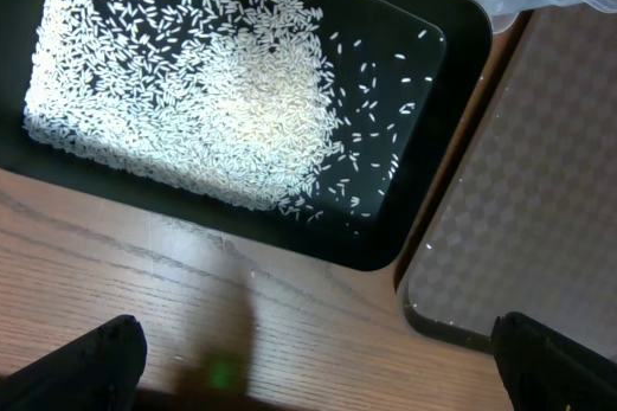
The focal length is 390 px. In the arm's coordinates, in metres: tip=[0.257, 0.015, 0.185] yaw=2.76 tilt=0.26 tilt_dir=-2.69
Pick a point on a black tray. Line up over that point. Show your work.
Black tray: at (367, 10)
Spot straight below the gripper: (268, 176)
Offset right in the image ≈ 0.068 m
Offset up in the image ≈ 0.113 m
Image right, in the arm's axes = (cos(yaw), sin(yaw)) = (cos(2.76), sin(2.76)) = (-0.928, 0.372)
Image up, in the arm's axes = (-sin(yaw), cos(yaw)) = (-0.372, -0.928)
Move = offset right × image right + offset up × image up = 0.068 × (-0.928, 0.372) + 0.113 × (-0.372, -0.928) = (-0.105, -0.080) m
Goal = tip + move = (0.257, 0.015) + (-0.105, -0.080) = (0.152, -0.065) m
Distance to move = √((-0.105)² + (-0.080)²) = 0.132 m
Lined up before moving (within 0.02 m)? 0.132 ≥ 0.02, so no
